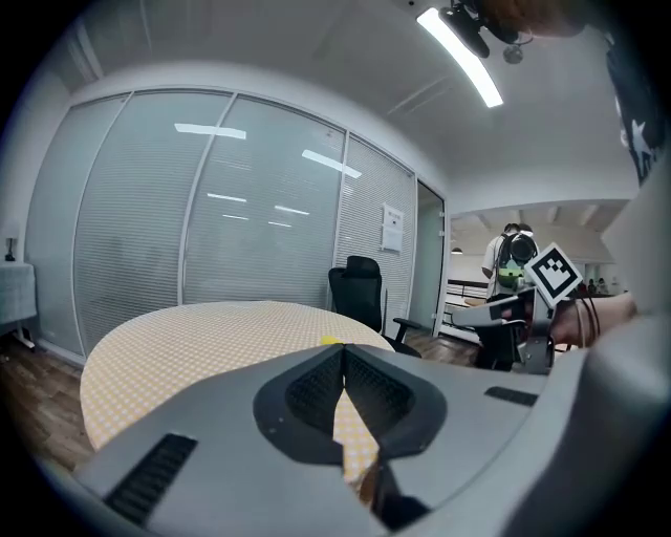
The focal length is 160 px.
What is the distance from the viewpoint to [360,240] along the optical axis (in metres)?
1.41

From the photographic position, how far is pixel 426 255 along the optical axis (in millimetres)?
2385

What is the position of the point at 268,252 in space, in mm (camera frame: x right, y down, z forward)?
(-471, -111, 1031)

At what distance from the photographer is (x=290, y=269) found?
1.12 metres

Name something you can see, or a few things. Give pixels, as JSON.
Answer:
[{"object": "corn cob", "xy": [330, 341]}]

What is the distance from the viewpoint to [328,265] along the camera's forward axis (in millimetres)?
1268

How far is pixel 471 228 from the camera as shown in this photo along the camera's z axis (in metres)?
2.32

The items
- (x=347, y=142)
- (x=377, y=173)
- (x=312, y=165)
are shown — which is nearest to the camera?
(x=312, y=165)

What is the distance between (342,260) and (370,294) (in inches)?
14.50

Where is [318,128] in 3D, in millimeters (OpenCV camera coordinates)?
(-172, -1238, 1126)

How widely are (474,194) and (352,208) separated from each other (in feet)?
7.18

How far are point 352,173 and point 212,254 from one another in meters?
1.31

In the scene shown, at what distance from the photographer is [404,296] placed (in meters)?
1.77

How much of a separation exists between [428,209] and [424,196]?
0.29 metres

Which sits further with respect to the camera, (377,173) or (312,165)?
(377,173)

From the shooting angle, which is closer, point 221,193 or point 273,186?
point 221,193

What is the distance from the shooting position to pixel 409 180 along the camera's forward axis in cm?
174.0

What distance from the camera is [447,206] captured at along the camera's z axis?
2.25m
